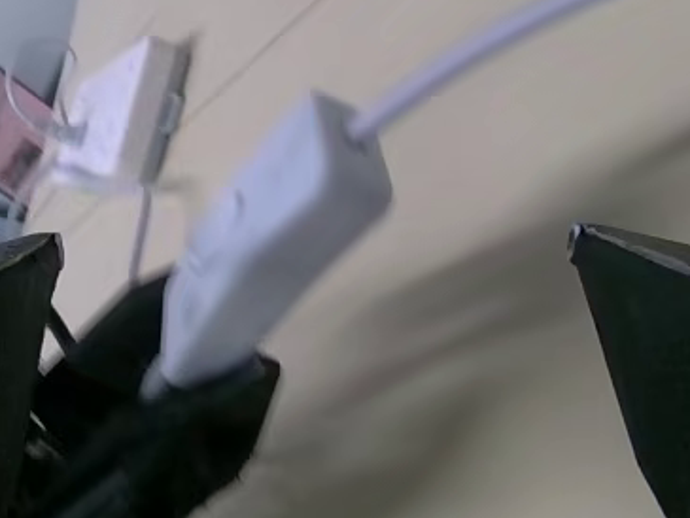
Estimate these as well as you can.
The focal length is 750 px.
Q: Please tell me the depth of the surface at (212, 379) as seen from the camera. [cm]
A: 12.9 cm
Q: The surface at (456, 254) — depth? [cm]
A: 19.9 cm
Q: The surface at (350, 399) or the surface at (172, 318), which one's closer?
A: the surface at (172, 318)
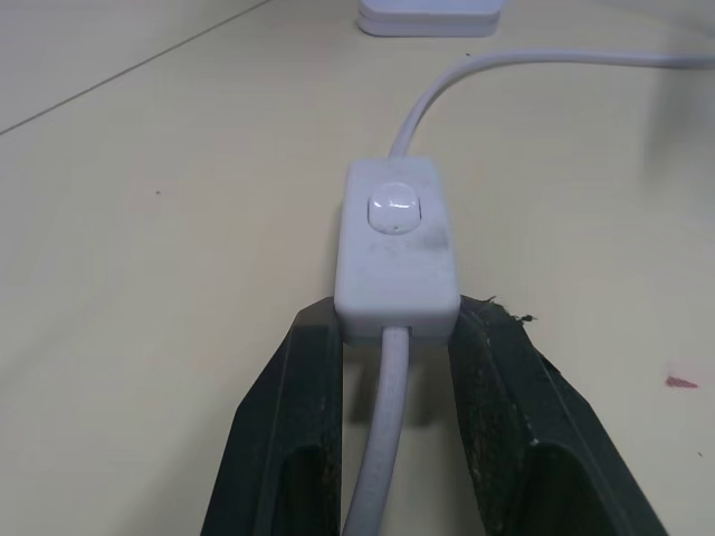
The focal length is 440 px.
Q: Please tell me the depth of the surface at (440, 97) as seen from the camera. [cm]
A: 17.9 cm
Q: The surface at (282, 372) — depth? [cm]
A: 7.0 cm
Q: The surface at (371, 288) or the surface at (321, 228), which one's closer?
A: the surface at (371, 288)
